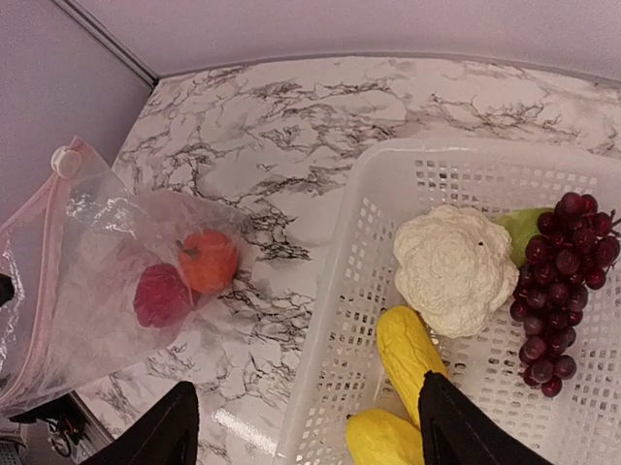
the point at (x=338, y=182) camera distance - 40.4 cm
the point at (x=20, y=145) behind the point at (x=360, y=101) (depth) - 8.7 cm
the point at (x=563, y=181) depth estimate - 21.6 cm
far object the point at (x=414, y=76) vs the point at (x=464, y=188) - the point at (x=414, y=76)
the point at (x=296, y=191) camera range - 42.6 cm
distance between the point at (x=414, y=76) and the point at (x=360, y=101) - 8.6 cm
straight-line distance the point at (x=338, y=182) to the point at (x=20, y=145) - 66.5 cm
